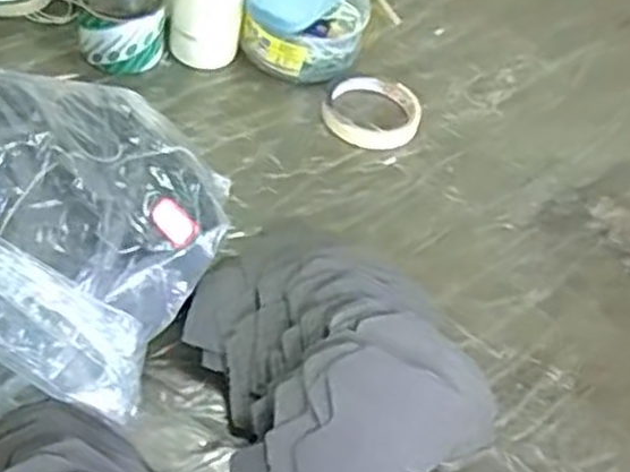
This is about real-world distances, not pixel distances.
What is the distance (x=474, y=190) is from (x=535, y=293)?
0.114 metres

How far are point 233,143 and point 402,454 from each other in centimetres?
33.4

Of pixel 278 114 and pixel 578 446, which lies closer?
pixel 578 446

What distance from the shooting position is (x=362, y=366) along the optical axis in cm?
50.0

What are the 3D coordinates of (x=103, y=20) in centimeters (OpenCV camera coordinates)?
(-19.4, -19.8, 70.6)

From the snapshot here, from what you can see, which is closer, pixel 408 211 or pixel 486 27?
pixel 408 211

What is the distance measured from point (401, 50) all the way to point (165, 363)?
449 millimetres

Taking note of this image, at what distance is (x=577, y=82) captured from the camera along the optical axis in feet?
2.756

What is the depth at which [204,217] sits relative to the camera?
0.488 metres

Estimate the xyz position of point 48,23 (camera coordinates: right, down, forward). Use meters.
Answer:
(-0.271, -0.217, 0.777)

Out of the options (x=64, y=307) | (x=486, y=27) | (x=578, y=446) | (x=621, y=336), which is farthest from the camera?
(x=486, y=27)

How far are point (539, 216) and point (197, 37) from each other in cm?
35.5

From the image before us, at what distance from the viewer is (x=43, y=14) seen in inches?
30.88

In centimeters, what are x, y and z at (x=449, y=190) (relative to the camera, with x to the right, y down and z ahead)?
(11.7, -4.0, 70.7)

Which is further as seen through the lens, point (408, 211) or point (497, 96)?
point (497, 96)

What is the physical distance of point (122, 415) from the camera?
43.8 cm

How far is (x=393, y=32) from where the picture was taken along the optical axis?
2.795ft

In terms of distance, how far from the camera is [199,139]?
69.9cm

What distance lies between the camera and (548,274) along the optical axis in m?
0.661

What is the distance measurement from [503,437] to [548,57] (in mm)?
468

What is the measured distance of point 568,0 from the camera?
94.6 centimetres

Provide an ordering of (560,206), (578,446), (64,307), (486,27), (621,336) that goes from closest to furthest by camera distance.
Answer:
(64,307), (578,446), (621,336), (560,206), (486,27)

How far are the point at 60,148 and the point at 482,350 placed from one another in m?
0.340
